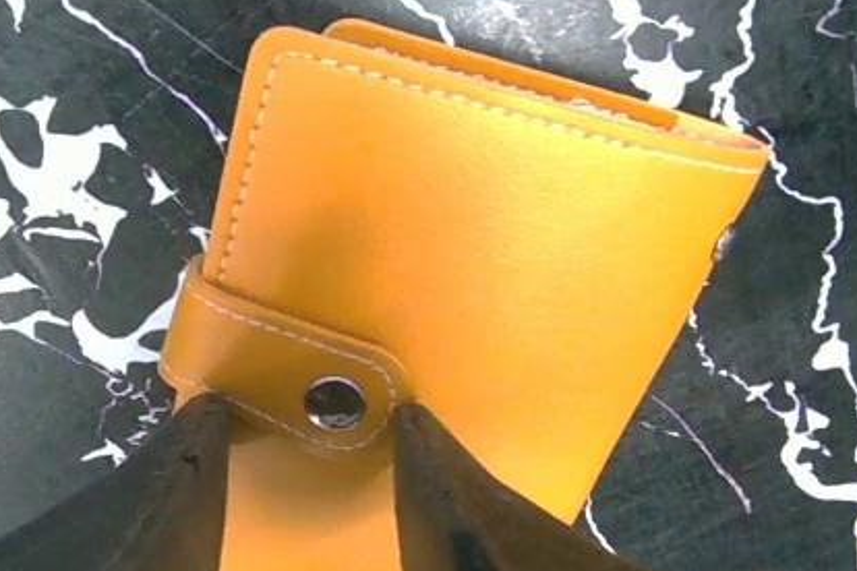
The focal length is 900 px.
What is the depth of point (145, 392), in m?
0.164
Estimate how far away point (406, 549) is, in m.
0.136
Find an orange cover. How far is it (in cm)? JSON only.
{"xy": [475, 212], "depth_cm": 13.1}
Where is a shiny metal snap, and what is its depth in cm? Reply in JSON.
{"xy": [334, 400], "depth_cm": 14.5}
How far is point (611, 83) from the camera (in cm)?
14.3
